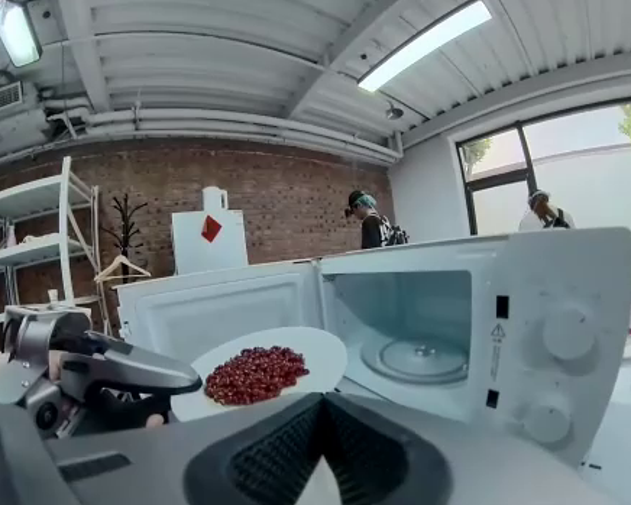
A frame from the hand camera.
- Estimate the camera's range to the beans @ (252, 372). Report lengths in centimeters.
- 16.1cm
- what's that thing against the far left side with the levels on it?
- it's a white shelving unit.
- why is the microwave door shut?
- it isn't shut, the microwave door is wide open.
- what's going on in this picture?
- a robot gripper is near an open white microwave and a white plate of small dark red beans, in a room with a brick wall and a couple of people in the background.
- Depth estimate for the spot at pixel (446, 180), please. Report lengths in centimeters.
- 267.4cm
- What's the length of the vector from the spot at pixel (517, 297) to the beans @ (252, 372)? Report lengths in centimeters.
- 22.9cm
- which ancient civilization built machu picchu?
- the inca
